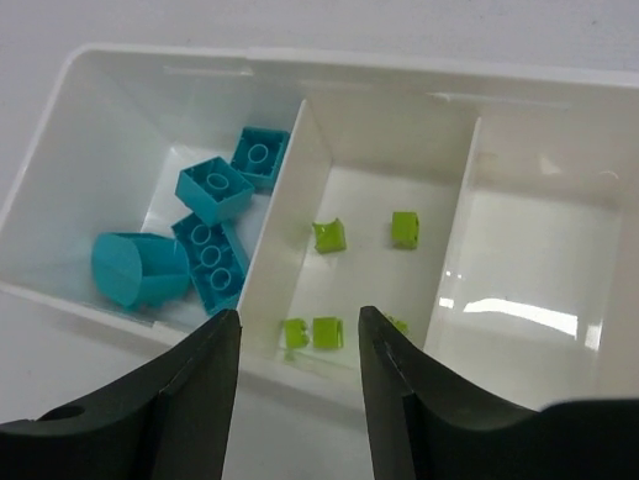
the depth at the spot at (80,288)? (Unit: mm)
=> about 296 mm
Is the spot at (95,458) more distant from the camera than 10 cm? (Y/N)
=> N
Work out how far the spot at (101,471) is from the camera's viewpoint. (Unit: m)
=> about 0.051 m
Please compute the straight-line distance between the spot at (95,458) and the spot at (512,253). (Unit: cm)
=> about 24.6 cm
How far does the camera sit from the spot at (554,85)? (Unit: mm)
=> about 190 mm
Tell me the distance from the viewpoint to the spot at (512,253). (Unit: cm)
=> about 26.0 cm
